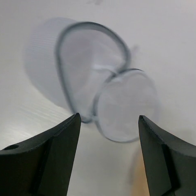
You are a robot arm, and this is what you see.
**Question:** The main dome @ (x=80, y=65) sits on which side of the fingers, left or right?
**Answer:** Left!

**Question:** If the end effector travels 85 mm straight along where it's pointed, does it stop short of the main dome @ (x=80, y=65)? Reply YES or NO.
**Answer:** YES.

